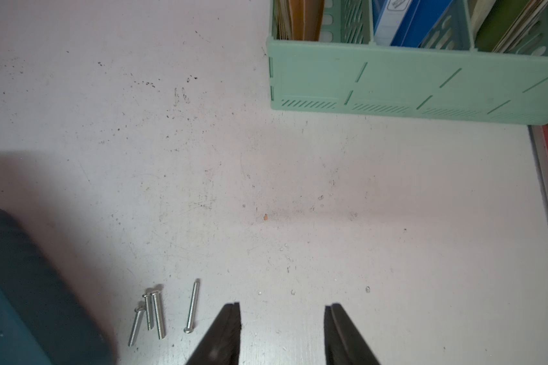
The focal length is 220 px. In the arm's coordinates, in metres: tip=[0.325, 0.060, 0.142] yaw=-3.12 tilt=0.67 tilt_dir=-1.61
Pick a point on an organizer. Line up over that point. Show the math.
Organizer: pixel (447, 81)
Going straight down, the gripper lands at: (282, 273)
Offset right in the image ≈ 0.149 m
Offset up in the image ≈ 0.166 m
Image right, in the arm's axes = (cos(yaw), sin(yaw)) = (cos(-3.12), sin(-3.12)) = (-1.000, -0.022)
Image up, in the arm's axes = (-sin(yaw), cos(yaw)) = (0.022, -1.000)
Move = offset right * image right + offset up * image up = 0.149 * (-1.000, -0.022) + 0.166 * (0.022, -1.000) = (-0.145, -0.169) m
Target = tip + move = (0.325, 0.060) + (-0.145, -0.169) = (0.180, -0.109) m
Length of the move = sqrt((-0.145)^2 + (-0.169)^2) = 0.223 m
Already lined up (within 0.02 m)? 0.223 >= 0.02, so no
